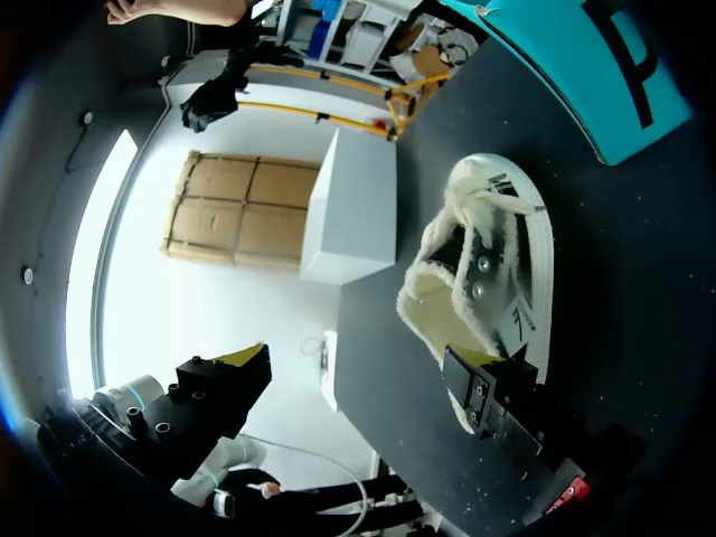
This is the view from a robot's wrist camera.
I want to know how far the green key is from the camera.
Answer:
I can't tell, because I don't see any green key.
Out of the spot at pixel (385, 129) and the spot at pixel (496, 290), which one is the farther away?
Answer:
The spot at pixel (385, 129)
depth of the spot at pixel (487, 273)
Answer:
0.4 feet
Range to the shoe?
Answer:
0.4 feet
